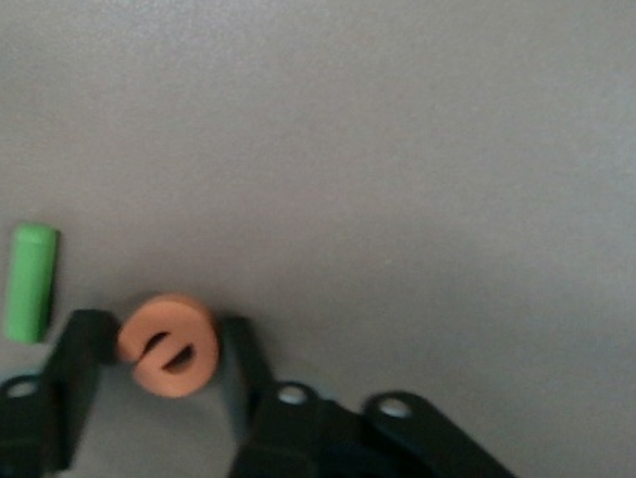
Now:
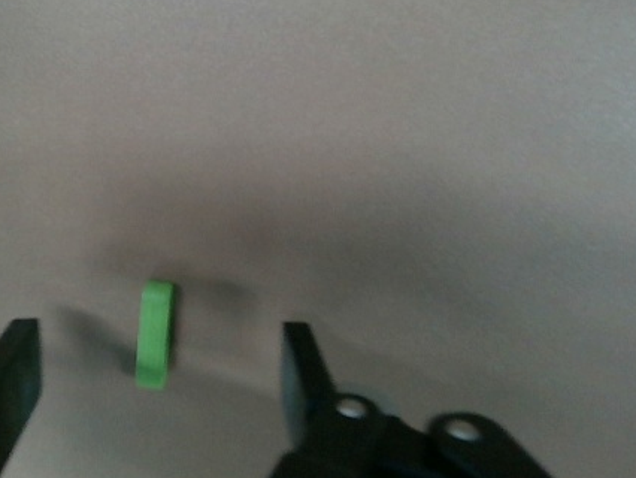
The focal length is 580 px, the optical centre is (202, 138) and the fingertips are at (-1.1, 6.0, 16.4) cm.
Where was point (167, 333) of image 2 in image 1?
[44, 283]
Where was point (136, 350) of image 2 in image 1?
[5, 296]
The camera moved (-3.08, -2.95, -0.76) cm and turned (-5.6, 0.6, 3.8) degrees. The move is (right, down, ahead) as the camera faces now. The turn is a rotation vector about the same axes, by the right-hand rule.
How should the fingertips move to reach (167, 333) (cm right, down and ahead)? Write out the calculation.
Match in image 1: (44, 283)
Lens distortion: small
Corrected for the turn = (44, 283) rotated by (5.6, -0.6, -3.8) degrees = (49, 234)
Shift in x = 49 - 167 = -118 px
Pixels from centre = 49 - 202 = -153 px
Depth = (focal length * move right - pixels from centre * move ahead) / shift = (580 * (-3.08) - (-153) * (-0.76)) / (-118) = (-1786.4 - 116.28) / (-118) = -1902.68 / (-118) = 16.1 cm
Right of the camera = (x - centre x) * depth / focal length = (167 - 202) * 16.1 / 580 = -1.0 cm
Down from the camera = (y - centre y) * depth / focal length = (333 - 138) * 16.1 / 580 = 5.4 cm
From the fingertips = (right, down, depth) - fingertips = (-1.0, 5.4, 16.1) - (-1.1, 6.0, 16.4) = (0.1, -0.6, -0.3) cm
Would closing now pinch that exact spot? yes
